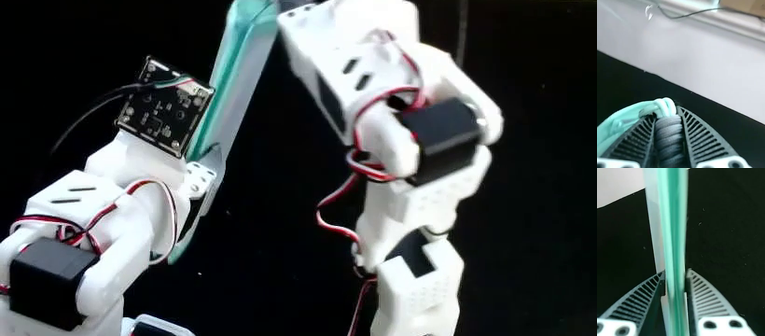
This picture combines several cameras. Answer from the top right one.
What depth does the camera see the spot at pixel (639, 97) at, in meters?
0.550 m

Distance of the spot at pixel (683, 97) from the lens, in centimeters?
57.8 cm

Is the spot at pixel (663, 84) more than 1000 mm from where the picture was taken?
no

